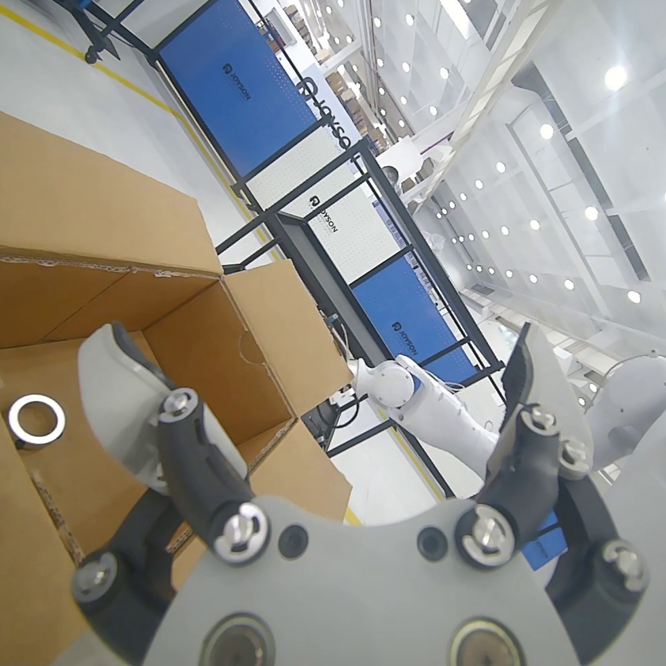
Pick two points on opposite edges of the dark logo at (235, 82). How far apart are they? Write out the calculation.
Physical span ≈ 38.5 cm
Endpoints: (224, 64), (247, 100)
Apparent span = sqrt((247 - 224)^2 + (100 - 64)^2) = 43 px
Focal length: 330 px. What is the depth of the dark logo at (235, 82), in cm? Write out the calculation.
Depth = focal length * physical span / apparent span = 330 * 38.5 / 43 = 295.5 cm
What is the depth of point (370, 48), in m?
5.101
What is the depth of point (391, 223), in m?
2.994
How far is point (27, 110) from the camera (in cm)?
124.3
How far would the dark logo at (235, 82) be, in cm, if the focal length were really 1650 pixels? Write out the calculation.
Depth = focal length * physical span / apparent span = 1650 * 38.5 / 43 = 1477.3 cm
